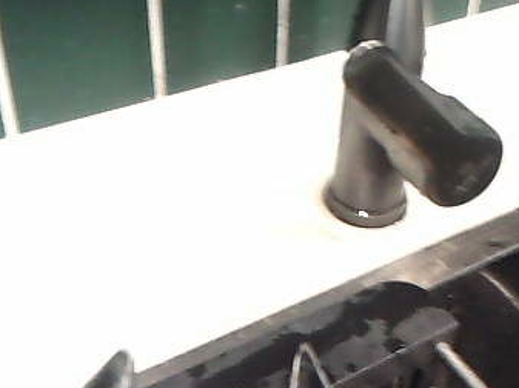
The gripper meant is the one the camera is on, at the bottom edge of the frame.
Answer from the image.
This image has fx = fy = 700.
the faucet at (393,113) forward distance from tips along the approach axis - 17 centimeters
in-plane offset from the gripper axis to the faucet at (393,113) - right 5 centimeters; down 6 centimeters
